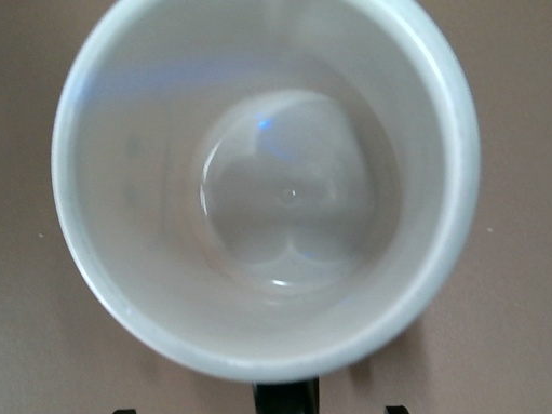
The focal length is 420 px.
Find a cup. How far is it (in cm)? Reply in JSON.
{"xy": [267, 159], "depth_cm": 17.4}
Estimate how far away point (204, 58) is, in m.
0.130
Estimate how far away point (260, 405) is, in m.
0.142
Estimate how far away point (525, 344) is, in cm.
17.3
